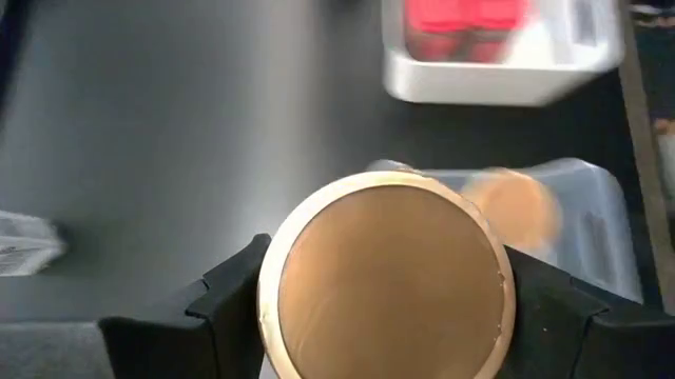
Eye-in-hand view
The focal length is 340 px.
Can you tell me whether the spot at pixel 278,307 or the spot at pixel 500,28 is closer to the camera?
The spot at pixel 278,307
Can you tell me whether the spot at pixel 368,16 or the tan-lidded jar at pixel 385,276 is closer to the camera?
The tan-lidded jar at pixel 385,276
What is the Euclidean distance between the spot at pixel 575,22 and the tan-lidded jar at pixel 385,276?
Around 16.1 inches
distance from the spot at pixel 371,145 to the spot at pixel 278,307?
Around 11.9 inches
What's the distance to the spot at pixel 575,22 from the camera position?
Around 13.8 inches
